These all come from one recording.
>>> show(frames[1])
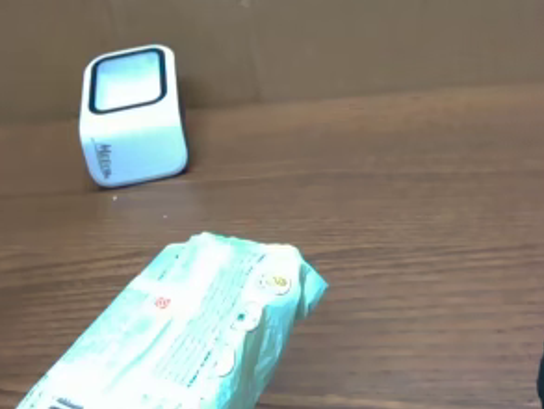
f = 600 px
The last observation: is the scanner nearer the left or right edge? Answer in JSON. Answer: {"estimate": "left"}
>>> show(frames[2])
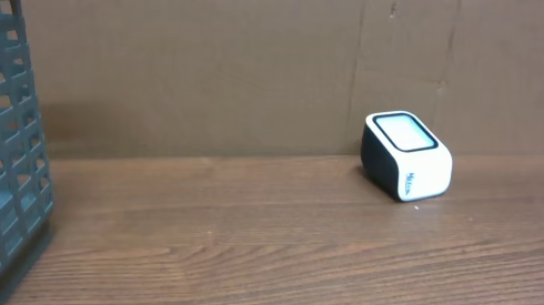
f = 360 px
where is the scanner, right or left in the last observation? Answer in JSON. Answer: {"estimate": "right"}
